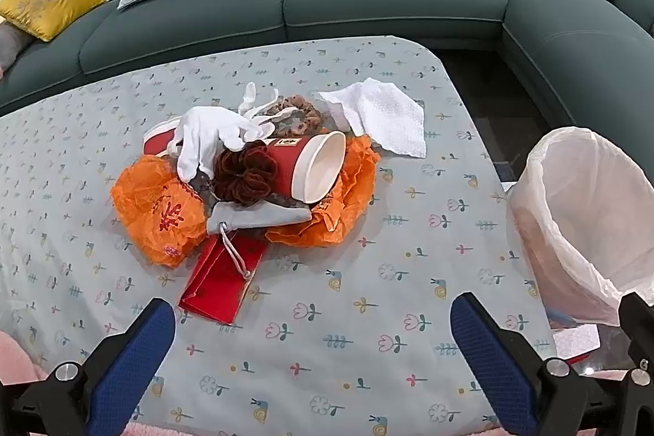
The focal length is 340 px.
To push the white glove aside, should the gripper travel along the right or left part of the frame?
Left
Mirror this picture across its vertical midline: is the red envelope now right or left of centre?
Right
